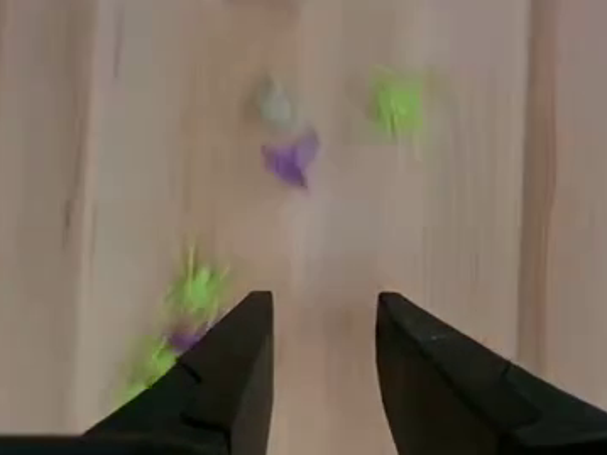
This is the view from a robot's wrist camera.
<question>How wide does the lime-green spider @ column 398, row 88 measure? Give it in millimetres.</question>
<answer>19 millimetres</answer>
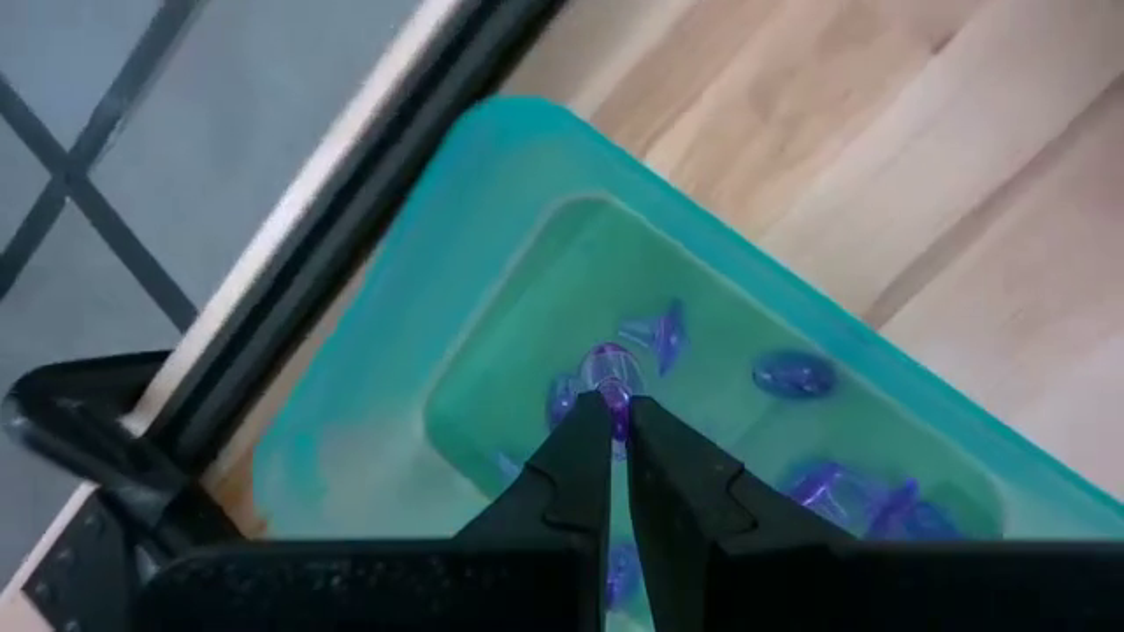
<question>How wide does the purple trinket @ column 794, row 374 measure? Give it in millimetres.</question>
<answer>15 millimetres</answer>
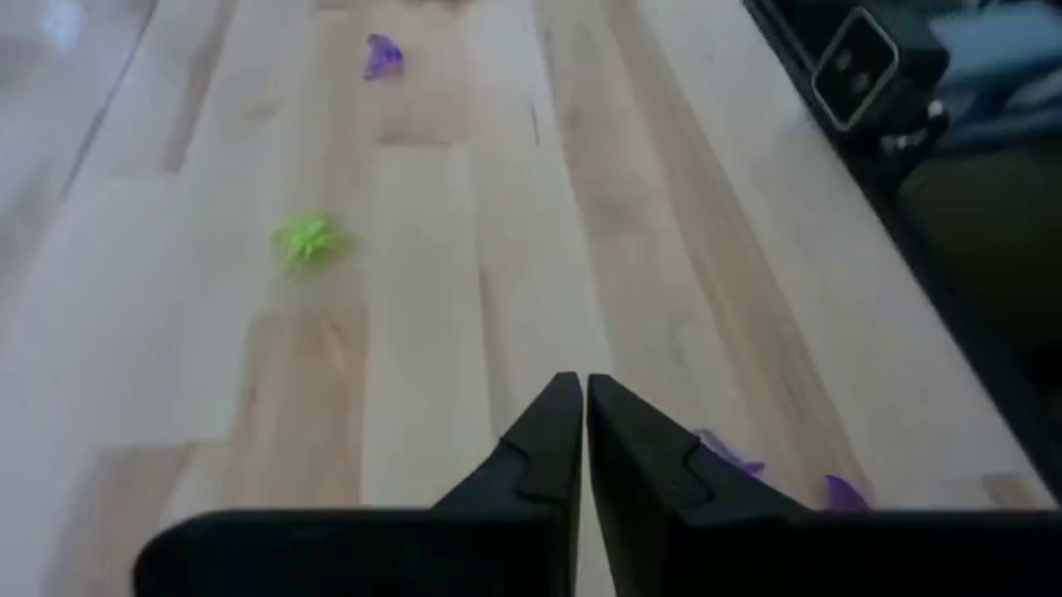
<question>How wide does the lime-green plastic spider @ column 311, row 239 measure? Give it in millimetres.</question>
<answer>24 millimetres</answer>
